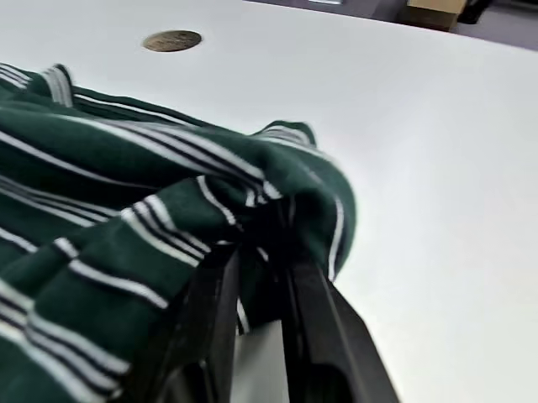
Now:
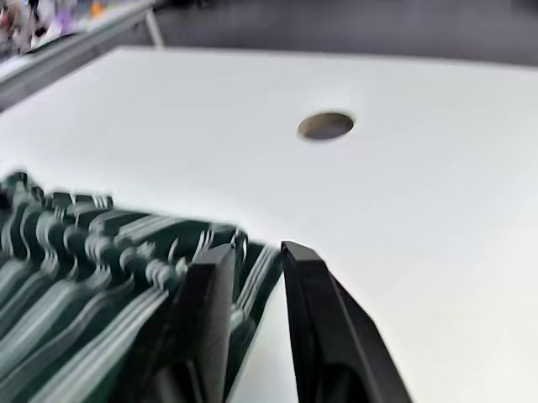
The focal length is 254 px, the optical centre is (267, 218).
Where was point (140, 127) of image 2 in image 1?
out of view
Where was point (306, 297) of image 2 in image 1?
on the gripper
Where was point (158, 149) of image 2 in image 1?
out of view
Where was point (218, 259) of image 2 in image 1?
on the gripper
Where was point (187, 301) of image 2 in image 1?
on the gripper
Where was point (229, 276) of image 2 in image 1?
on the gripper
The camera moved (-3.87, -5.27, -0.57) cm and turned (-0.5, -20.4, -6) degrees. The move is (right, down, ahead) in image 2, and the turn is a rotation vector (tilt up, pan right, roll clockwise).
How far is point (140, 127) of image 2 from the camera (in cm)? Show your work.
Same point in image 1: out of view, so can't triangulate
Depth by eye: about 36.1 cm
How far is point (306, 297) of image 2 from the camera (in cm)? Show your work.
Same point in image 1: it moves with the camera, so can't triangulate
Depth by eye: about 6.5 cm
